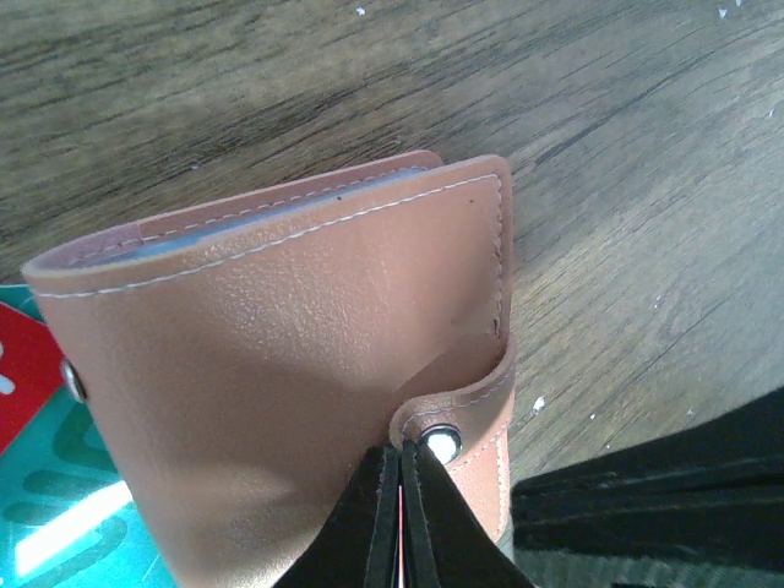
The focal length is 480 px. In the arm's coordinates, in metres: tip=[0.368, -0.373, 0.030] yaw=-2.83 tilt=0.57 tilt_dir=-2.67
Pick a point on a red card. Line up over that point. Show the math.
Red card: at (31, 355)
Where the gripper would land: (351, 421)
Offset right in the image ≈ -0.054 m
Offset up in the image ≈ 0.035 m
Image right, in the arm's axes = (cos(yaw), sin(yaw)) = (cos(-2.83), sin(-2.83)) = (-0.952, -0.307)
Image up, in the arm's axes = (-sin(yaw), cos(yaw)) = (0.307, -0.952)
Move = offset right × image right + offset up × image up = -0.054 × (-0.952, -0.307) + 0.035 × (0.307, -0.952) = (0.062, -0.017) m
Goal = tip + move = (0.368, -0.373) + (0.062, -0.017) = (0.430, -0.390) m
Length of the move = √(0.062² + (-0.017)²) = 0.064 m
Lined up before moving (within 0.02 m)? 0.064 ≥ 0.02, so no
